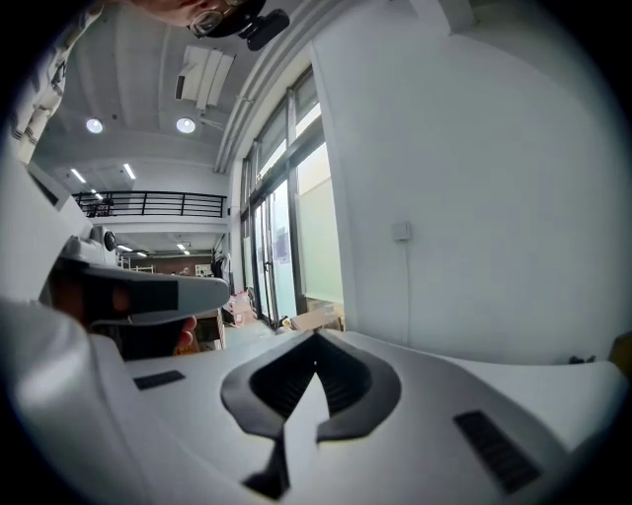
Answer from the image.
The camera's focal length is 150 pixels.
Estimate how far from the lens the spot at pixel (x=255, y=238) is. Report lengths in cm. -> ~295.5 cm.
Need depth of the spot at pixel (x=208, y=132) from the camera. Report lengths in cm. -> ~334.2 cm.
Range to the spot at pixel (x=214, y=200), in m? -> ~4.220 m.
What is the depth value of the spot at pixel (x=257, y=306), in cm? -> ~287.6 cm.
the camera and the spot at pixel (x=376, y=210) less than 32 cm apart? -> No.
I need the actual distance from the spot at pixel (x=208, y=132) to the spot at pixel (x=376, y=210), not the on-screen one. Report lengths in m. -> ~5.855 m.
